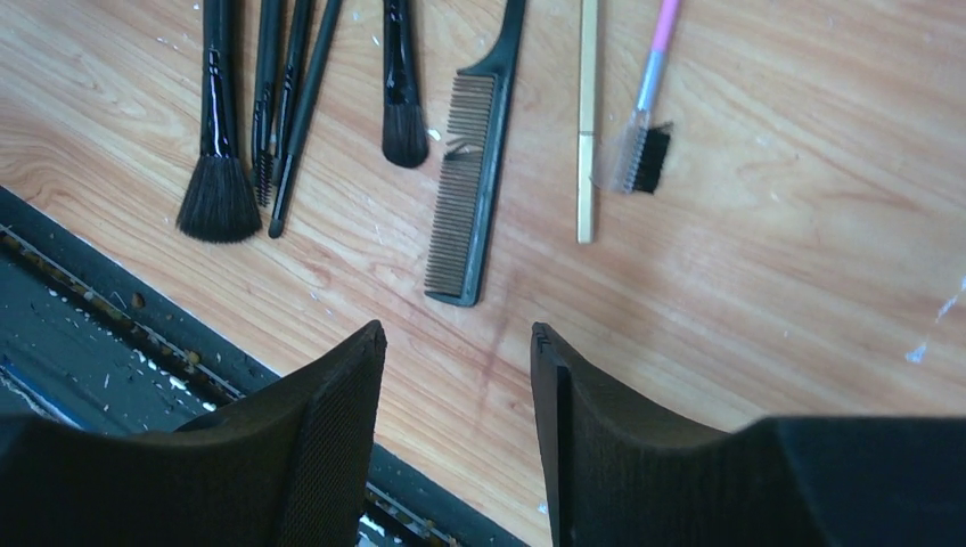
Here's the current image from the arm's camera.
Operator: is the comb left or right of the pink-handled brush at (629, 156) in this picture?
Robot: left
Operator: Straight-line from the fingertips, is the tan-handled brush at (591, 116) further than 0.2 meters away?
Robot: no
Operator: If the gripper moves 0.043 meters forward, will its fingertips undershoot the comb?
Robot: yes
